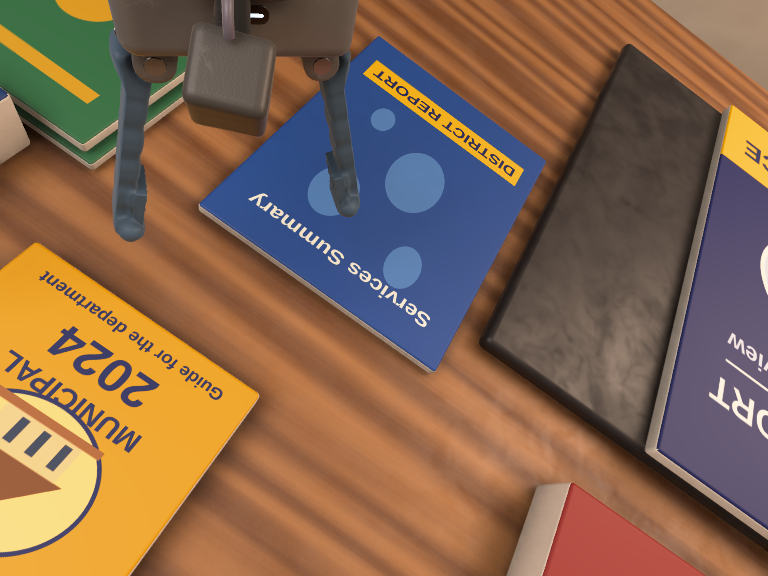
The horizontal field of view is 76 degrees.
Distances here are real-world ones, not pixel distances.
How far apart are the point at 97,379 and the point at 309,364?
0.157 metres

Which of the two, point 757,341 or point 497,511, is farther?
point 757,341

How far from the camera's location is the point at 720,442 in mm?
488

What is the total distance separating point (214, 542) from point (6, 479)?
5.35 inches

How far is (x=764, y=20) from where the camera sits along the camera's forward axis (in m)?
2.307

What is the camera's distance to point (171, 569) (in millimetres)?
332

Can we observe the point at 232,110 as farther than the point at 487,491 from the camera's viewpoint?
No

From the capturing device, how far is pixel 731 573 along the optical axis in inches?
18.89

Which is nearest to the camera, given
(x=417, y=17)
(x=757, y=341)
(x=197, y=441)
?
(x=197, y=441)

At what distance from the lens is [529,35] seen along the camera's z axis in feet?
2.389

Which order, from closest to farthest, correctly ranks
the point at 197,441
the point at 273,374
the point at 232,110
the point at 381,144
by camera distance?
1. the point at 232,110
2. the point at 197,441
3. the point at 273,374
4. the point at 381,144

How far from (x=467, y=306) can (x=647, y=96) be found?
0.501 meters

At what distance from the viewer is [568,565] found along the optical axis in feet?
1.229

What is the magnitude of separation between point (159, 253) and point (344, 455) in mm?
229

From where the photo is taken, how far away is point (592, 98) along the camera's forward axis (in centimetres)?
71.9

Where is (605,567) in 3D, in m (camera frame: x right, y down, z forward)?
(0.174, 0.220, 0.384)

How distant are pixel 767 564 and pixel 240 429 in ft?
1.787

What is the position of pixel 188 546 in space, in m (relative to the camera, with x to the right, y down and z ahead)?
(-0.136, 0.180, 0.340)

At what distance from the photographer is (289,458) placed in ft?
1.261

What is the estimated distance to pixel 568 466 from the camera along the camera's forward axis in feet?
1.527

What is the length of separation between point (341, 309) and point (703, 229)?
0.489m

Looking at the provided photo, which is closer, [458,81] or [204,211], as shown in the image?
[204,211]

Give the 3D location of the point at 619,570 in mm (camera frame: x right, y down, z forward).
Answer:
(187, 224, 387)
